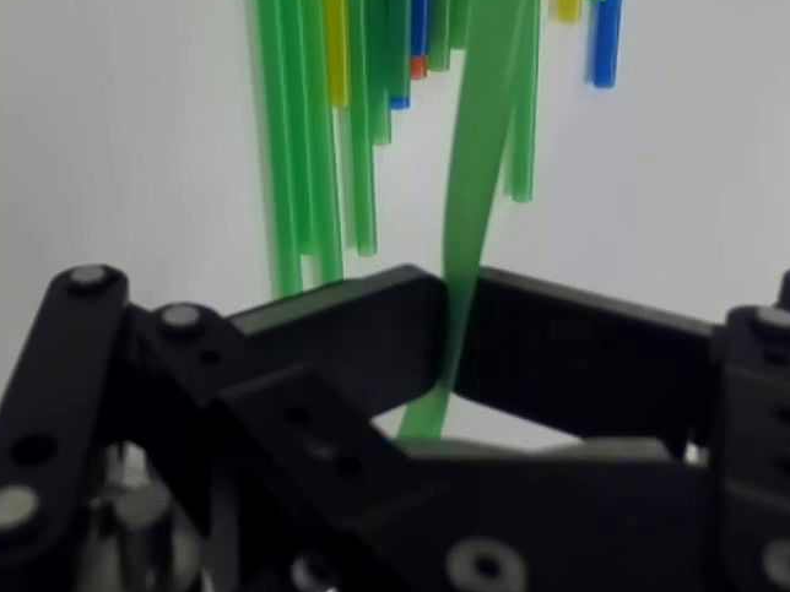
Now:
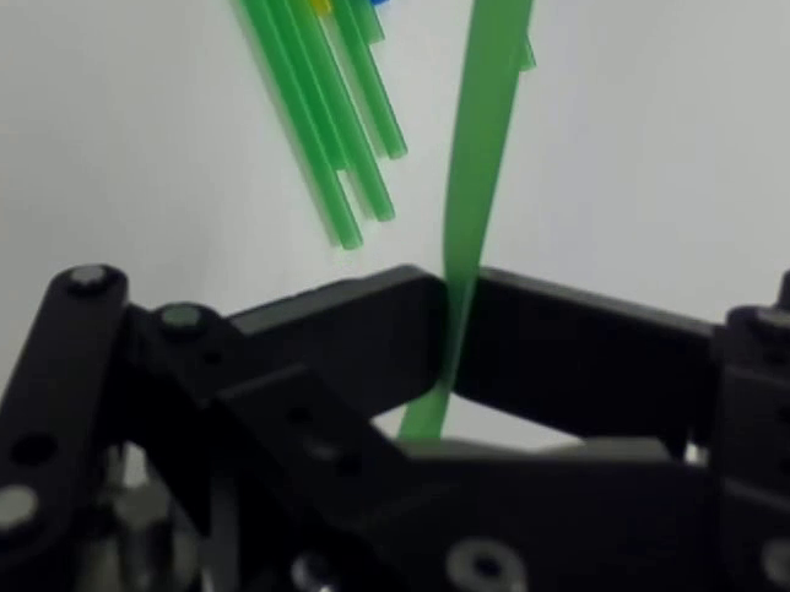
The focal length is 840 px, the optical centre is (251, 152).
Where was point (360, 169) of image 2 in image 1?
[324, 257]
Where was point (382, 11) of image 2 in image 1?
[397, 117]
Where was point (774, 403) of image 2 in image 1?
on the gripper
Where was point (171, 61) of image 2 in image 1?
[173, 117]
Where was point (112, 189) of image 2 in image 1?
[78, 222]
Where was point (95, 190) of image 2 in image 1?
[61, 220]
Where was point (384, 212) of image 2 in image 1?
hidden
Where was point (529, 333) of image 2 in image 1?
on the gripper
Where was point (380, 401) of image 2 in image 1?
on the gripper
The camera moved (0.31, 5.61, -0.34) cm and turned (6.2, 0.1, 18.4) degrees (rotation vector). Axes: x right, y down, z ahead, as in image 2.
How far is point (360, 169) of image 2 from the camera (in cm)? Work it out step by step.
Match in image 1: (324, 257)
Lens distortion: small
With the camera's turn undone = (324, 257) rotated by (-6.2, -0.1, -18.4) degrees = (368, 320)
Shift in y = 320 − 169 = 151 px
Pixels from centre = 320 − 152 = 168 px
Depth = (focal length × move down − pixels from centre × move ahead) ÷ shift = (840 × 5.61 − 168 × (-0.34)) ÷ 151 = (4712.4 − (-57.12)) ÷ 151 = 4769.52 ÷ 151 = 31.6 cm
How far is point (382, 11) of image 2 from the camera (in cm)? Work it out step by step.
Match in image 1: (397, 117)
Lens distortion: small
With the camera's turn undone = (397, 117) rotated by (-6.2, -0.1, -18.4) degrees = (391, 162)
Shift in y = 162 − 11 = 151 px
Pixels from centre = 162 − 152 = 10 px
Depth = (focal length × move down − pixels from centre × move ahead) ÷ shift = (840 × 5.61 − 10 × (-0.34)) ÷ 151 = (4712.4 − (-3.4)) ÷ 151 = 4715.8 ÷ 151 = 31.2 cm
